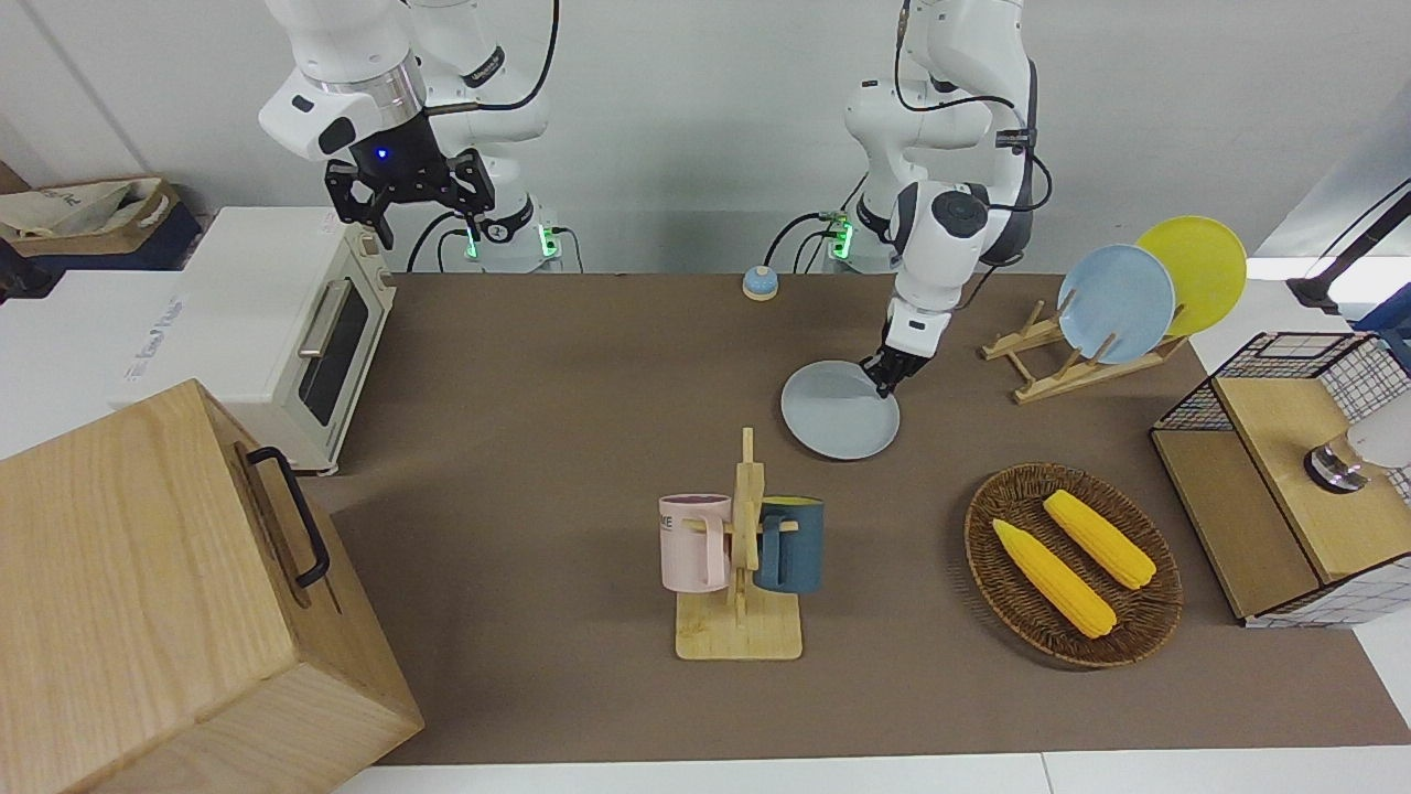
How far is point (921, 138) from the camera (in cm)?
117.2
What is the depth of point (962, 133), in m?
1.156
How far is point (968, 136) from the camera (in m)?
1.158
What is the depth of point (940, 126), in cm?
114.9
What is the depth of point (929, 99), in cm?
113.6
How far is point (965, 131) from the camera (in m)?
1.151
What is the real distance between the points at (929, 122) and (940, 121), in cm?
1.8
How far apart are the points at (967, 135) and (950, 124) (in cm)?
3.8
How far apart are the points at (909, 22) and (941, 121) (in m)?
0.166
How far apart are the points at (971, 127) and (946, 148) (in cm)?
5.3
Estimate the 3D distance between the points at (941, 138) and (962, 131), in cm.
3.4
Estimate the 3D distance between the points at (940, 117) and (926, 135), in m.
0.036
